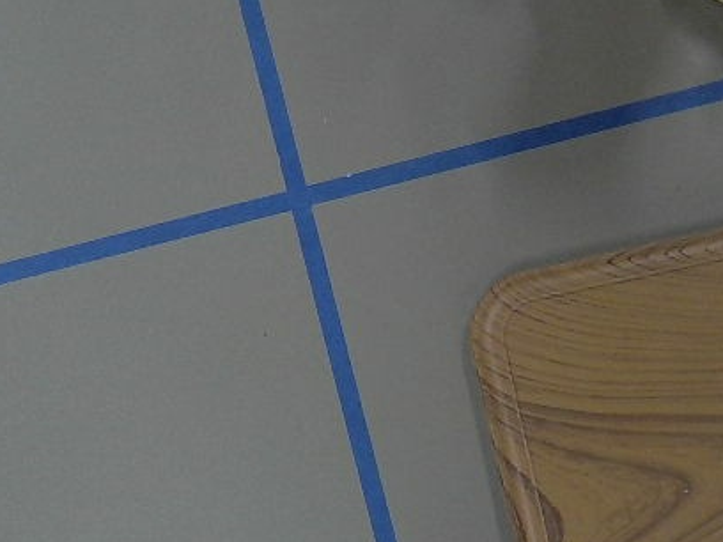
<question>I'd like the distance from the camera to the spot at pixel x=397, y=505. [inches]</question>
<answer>~15.9 inches</answer>
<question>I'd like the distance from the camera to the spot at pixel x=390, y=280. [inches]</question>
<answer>~16.1 inches</answer>
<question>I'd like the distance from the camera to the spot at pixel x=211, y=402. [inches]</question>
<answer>~16.1 inches</answer>
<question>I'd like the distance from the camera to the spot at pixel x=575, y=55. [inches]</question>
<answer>~16.2 inches</answer>
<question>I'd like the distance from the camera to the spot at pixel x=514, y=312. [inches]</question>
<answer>~15.5 inches</answer>
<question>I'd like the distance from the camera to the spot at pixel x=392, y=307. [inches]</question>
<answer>~16.1 inches</answer>
